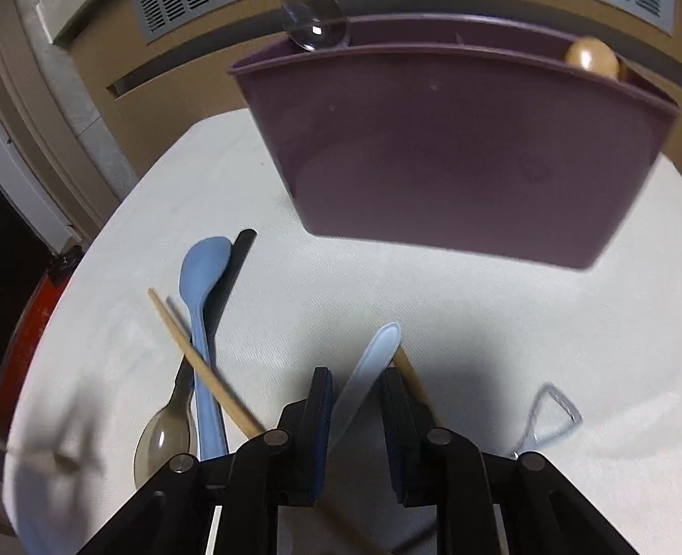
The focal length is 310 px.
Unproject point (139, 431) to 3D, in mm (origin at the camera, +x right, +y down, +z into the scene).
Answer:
(-108, 79, 126)

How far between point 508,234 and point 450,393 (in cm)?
7.8

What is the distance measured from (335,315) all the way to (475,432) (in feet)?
0.266

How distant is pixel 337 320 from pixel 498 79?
4.69 inches

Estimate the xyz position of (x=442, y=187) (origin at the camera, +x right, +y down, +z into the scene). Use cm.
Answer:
(4.2, -3.8, 12.3)

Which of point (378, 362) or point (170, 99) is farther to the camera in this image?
point (170, 99)

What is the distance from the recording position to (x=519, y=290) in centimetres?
13.3

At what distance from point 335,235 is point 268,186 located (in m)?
0.081

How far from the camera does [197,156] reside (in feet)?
0.939

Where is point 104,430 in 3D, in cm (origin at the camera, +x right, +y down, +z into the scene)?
(-14.1, 8.6, 12.8)

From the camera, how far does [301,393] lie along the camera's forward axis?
0.412 ft

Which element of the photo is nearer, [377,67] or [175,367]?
[377,67]

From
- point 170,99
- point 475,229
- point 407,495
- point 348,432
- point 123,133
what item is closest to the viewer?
point 407,495

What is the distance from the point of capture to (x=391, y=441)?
8.3 centimetres

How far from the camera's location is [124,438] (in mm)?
124

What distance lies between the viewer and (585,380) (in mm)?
100

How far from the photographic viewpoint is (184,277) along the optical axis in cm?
16.1

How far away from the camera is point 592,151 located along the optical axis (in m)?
0.081

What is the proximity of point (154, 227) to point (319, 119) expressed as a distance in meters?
0.190

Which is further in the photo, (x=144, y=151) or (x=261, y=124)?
(x=144, y=151)

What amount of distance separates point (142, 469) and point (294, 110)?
17.9 centimetres

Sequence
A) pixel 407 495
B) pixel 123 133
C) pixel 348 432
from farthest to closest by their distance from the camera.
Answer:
1. pixel 123 133
2. pixel 348 432
3. pixel 407 495

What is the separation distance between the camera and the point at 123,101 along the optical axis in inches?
14.07
